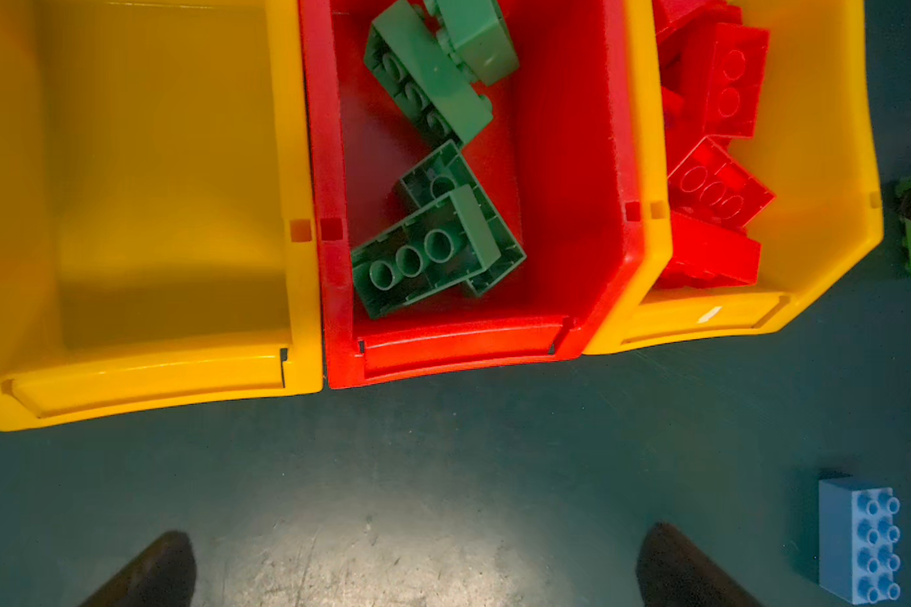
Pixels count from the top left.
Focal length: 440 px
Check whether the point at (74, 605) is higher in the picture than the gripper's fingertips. no
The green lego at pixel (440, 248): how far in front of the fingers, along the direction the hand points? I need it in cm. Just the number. 10.5
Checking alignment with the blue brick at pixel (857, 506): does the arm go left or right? right
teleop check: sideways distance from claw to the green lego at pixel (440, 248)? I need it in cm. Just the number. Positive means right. 1.2
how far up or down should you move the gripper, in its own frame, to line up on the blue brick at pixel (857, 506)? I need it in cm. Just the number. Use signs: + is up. -14.3
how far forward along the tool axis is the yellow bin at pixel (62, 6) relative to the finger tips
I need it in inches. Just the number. 6.5
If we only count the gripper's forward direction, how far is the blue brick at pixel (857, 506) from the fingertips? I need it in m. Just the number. 0.112
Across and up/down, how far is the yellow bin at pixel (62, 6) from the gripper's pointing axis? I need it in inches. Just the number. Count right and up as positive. -6.0, 3.9
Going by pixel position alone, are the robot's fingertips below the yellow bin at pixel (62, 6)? yes
